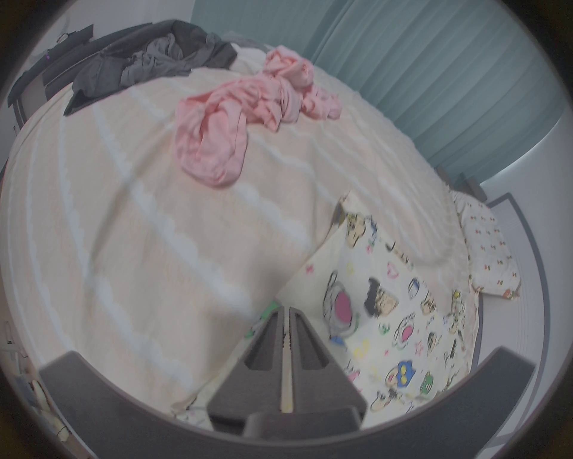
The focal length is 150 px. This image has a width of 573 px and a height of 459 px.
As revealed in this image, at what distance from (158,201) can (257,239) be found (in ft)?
0.32

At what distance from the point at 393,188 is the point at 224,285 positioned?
33.7 centimetres

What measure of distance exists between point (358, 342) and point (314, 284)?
83 millimetres

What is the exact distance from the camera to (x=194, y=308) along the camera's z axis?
0.316ft

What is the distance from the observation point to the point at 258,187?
0.506 feet

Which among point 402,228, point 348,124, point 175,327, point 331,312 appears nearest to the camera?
point 175,327

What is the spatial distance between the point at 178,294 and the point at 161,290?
0.044ft

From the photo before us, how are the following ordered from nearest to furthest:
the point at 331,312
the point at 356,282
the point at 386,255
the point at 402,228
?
the point at 331,312 < the point at 356,282 < the point at 386,255 < the point at 402,228

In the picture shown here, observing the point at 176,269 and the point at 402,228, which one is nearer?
the point at 176,269

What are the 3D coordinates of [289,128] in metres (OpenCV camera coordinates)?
(0.006, -0.164, 0.225)

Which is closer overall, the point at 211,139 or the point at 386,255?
the point at 211,139

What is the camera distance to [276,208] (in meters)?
0.15

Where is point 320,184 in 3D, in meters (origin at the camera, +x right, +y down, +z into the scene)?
(0.044, -0.056, 0.186)

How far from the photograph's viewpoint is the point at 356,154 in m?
0.27

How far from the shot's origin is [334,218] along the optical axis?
0.540 feet

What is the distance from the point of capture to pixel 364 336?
0.13 metres

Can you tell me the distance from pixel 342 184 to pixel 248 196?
0.445 ft

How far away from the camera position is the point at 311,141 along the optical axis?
0.22 metres

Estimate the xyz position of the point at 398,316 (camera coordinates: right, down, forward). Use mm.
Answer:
(146, 112, 155)

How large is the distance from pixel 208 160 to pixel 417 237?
0.36 metres

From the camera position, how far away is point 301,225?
0.15 m

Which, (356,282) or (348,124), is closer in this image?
(356,282)

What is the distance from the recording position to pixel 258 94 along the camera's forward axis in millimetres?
178
